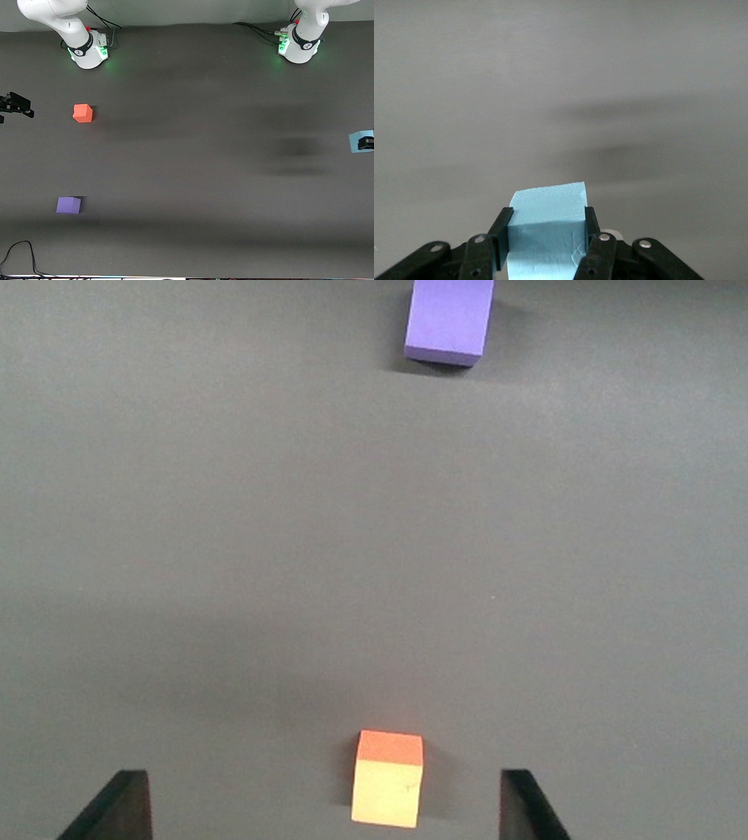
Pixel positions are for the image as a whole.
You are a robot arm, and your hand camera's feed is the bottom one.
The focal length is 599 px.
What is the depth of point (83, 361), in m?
0.55
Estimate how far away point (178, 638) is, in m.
0.59
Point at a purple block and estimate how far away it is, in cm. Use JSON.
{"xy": [449, 314], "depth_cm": 46.4}
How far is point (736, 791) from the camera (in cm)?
57.3
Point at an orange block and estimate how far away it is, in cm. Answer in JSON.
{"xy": [387, 779], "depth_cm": 54.5}
